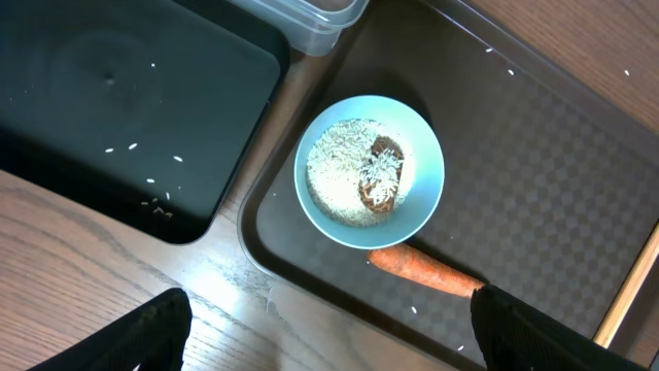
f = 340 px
- Compared with the light-blue bowl at (374, 107), is the black tray at (543, 221) on the right or the left in the picture?
A) left
B) right
- B)
- Would moving the gripper left take it away from the carrot?
A) No
B) Yes
- B)
- Take the light-blue bowl at (374, 107) as the reference point: in the frame, is the black tray at (543, 221) up or down from it?
A) down
B) up
- A)
